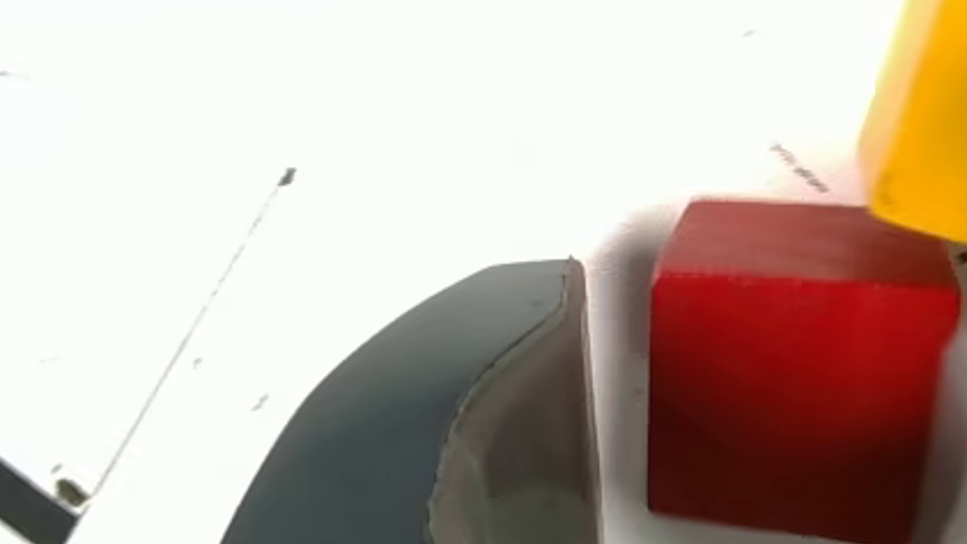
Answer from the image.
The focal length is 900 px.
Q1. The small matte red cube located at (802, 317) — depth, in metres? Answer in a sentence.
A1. The estimated depth of the small matte red cube located at (802, 317) from the camera is 0.114 metres.

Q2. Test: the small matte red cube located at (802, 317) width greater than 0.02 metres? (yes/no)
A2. Yes

